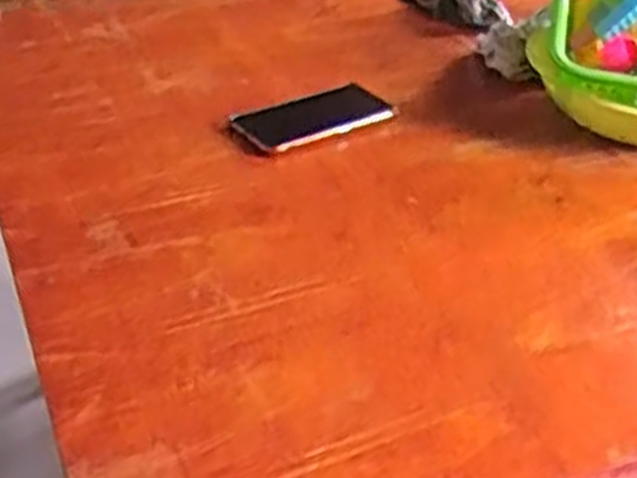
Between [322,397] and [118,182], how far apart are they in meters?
0.32

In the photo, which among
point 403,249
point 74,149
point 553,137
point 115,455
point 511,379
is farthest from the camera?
point 553,137

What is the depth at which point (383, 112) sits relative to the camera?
1.00 metres

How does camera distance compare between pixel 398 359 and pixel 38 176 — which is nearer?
pixel 398 359

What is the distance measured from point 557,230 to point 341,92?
310 mm

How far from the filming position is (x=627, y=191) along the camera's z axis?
35.78 inches

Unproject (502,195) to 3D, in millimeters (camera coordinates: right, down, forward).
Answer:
(169, -40, 879)

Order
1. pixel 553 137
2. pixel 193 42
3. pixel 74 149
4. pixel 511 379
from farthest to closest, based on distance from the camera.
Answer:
pixel 193 42 > pixel 553 137 > pixel 74 149 > pixel 511 379

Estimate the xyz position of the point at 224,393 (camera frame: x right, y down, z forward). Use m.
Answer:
(-0.062, 0.102, 0.649)

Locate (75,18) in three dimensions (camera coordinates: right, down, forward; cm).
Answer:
(-29.2, -26.6, 115.4)

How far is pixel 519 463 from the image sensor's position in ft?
2.02

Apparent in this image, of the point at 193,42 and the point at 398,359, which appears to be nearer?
the point at 398,359

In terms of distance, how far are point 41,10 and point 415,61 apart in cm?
46.0

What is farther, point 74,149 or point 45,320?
point 74,149

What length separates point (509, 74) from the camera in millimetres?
1116

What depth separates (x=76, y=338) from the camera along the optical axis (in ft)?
2.25

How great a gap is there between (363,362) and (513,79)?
0.55 metres

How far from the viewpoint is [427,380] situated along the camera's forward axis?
26.32 inches

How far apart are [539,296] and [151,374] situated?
1.001ft

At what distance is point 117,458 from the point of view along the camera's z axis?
0.60 meters

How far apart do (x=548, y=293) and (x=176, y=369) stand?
0.983ft

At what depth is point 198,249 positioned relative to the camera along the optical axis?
0.79 m

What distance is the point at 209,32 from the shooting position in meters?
1.15
